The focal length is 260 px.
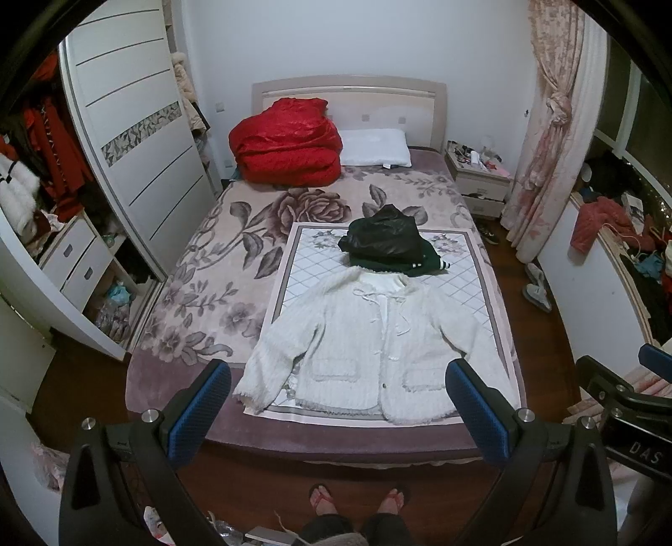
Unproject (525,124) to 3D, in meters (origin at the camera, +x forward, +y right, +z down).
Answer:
(1.343, 1.486, -1.268)

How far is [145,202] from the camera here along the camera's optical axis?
3.990 feet

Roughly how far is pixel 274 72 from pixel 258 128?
0.661m

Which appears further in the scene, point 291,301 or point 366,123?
point 366,123

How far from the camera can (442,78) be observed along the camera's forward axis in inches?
49.28

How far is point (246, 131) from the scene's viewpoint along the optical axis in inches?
47.35

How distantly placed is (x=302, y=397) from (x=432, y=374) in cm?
37.8

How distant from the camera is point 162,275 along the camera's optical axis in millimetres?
1511

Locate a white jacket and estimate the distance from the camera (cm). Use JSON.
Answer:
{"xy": [370, 345], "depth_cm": 77.2}

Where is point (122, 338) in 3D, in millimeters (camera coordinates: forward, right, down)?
(1141, -1329, 337)

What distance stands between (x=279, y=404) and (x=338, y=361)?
21.6cm

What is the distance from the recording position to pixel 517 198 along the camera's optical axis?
149.4 cm

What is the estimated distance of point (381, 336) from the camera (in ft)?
2.593

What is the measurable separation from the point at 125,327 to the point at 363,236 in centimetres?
153.0

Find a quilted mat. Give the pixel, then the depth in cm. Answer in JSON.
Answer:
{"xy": [311, 269], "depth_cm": 98.2}

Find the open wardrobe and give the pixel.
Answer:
(38,168)

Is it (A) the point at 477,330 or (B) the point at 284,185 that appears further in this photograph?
(B) the point at 284,185

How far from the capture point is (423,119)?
1486mm

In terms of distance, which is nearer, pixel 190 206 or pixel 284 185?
pixel 284 185

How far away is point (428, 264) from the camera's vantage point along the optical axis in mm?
920
